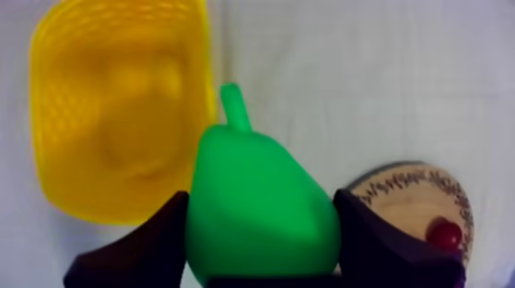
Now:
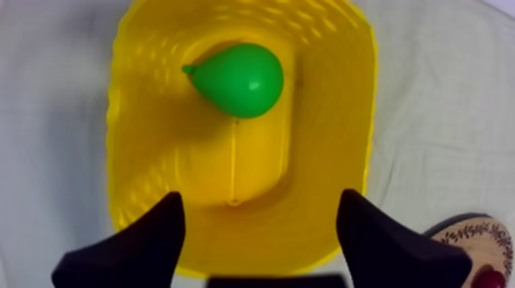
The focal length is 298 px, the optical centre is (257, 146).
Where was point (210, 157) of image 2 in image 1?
[123, 136]
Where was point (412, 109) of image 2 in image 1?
[302, 66]
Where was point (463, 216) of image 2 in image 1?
[389, 165]
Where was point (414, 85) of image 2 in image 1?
[301, 44]
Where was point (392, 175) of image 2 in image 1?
[293, 131]
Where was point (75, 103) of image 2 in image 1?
[24, 111]
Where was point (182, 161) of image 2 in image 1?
[101, 142]
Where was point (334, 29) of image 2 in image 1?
[188, 9]
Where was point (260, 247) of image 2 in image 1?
[153, 198]
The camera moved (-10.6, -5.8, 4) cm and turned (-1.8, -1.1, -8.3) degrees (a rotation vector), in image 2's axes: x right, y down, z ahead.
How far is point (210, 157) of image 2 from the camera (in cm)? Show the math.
Same point in image 1: (123, 136)
Lens distortion: too large to triangulate
Depth by eye: about 30.3 cm
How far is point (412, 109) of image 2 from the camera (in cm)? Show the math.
Same point in image 1: (302, 66)
Lens distortion: too large to triangulate
Depth by eye: about 31.7 cm
